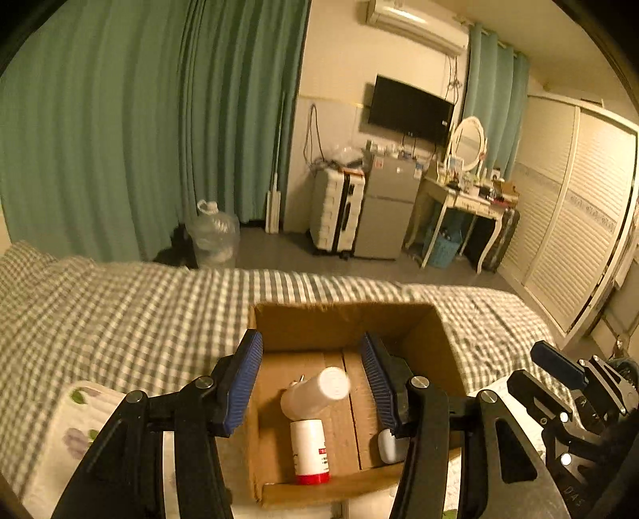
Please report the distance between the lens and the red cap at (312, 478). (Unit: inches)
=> around 7.1 inches
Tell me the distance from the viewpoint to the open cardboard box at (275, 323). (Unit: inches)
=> around 10.1 inches
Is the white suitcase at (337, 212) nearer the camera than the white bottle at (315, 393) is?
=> nope
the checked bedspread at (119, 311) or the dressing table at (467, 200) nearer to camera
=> the checked bedspread
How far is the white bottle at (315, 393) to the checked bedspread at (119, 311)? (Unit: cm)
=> around 32.3 centimetres
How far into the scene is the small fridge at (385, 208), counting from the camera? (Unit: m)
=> around 1.628 metres
